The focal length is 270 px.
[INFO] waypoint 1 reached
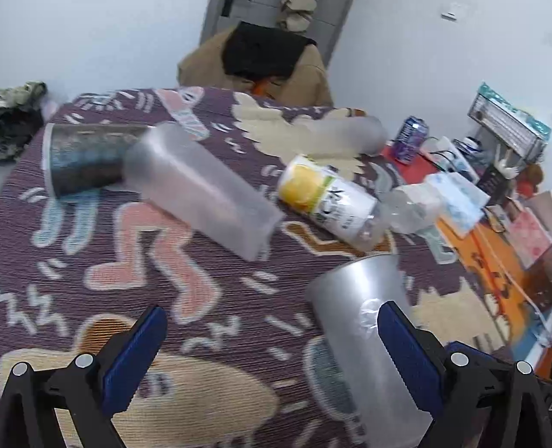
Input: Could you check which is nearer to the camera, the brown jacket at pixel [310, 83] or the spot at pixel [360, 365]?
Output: The closer one is the spot at pixel [360, 365].
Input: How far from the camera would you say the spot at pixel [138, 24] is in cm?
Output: About 105.8 cm.
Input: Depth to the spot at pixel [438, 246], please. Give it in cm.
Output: It's roughly 36.8 cm from the lens.
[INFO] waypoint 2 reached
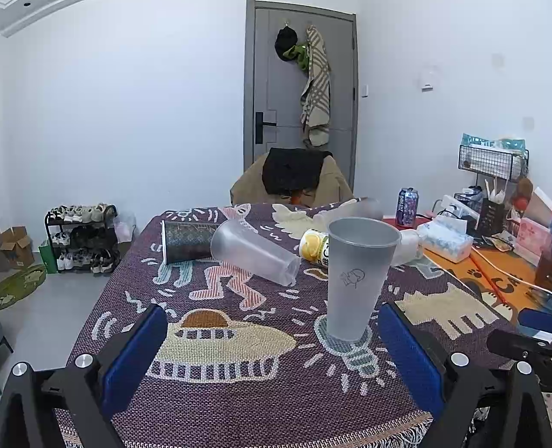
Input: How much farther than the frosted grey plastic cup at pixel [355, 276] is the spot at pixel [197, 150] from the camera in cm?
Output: Something like 155.7 cm.
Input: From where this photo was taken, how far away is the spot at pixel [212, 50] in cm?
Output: 158.6 cm.
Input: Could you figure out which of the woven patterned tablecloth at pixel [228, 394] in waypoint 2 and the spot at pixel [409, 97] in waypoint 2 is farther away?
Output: I think the spot at pixel [409, 97] in waypoint 2.
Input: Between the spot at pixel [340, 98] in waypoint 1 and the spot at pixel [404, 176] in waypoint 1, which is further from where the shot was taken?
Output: The spot at pixel [340, 98] in waypoint 1 lies farther out.
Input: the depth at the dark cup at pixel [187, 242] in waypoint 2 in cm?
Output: The dark cup at pixel [187, 242] in waypoint 2 sits about 48.2 cm away.
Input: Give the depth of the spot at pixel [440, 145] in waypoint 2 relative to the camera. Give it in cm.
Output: I'd estimate 109.9 cm.
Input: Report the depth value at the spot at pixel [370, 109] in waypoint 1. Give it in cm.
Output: The camera is 131.4 cm from the spot at pixel [370, 109] in waypoint 1.
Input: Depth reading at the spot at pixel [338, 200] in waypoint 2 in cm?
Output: Depth: 112.3 cm.
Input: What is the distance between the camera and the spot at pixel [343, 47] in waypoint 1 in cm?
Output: Depth: 145.1 cm.
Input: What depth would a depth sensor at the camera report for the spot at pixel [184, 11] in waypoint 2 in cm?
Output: Close to 142.2 cm.
